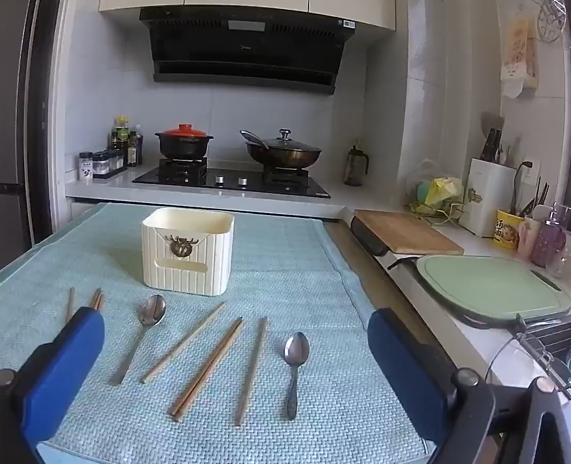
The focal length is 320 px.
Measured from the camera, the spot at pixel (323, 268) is 762 mm away.
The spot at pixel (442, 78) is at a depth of 1087 mm.
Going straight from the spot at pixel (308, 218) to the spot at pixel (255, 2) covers 876 mm.
